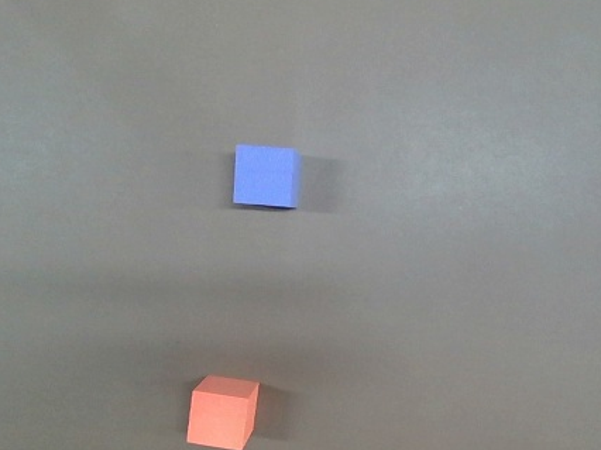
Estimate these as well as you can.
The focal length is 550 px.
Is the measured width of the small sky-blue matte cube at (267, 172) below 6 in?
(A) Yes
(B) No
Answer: A
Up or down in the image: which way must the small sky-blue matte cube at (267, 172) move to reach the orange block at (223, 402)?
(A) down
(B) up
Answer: A
